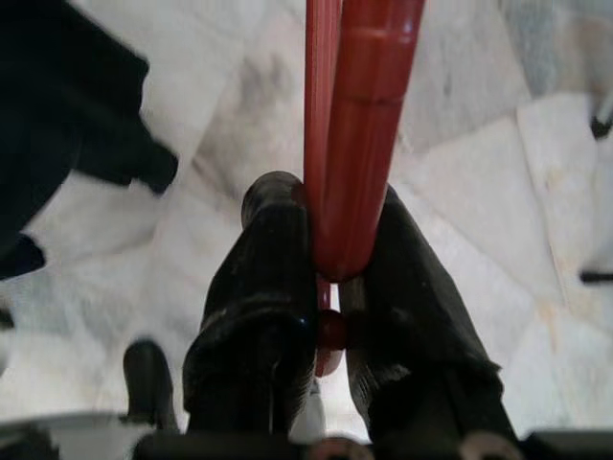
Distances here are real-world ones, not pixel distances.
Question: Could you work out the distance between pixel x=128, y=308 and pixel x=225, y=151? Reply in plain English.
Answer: The estimated distance from pixel x=225, y=151 to pixel x=128, y=308 is 28.9 centimeters.

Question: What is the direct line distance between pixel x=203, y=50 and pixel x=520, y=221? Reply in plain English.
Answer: The straight-line distance between pixel x=203, y=50 and pixel x=520, y=221 is 59.7 centimeters.

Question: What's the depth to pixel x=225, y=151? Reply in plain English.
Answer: The camera is separated from pixel x=225, y=151 by 62.9 centimeters.

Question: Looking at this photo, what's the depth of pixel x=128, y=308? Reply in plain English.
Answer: Seen from the camera, pixel x=128, y=308 lies at a depth of 60.3 centimeters.

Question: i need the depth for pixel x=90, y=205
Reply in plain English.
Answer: The depth of pixel x=90, y=205 is 61.5 centimeters.

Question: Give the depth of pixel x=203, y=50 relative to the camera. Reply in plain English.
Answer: Looking through the camera, pixel x=203, y=50 is about 64.7 centimeters away.

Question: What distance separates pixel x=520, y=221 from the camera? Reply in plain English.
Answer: The distance from the camera to pixel x=520, y=221 is 63.5 centimeters.

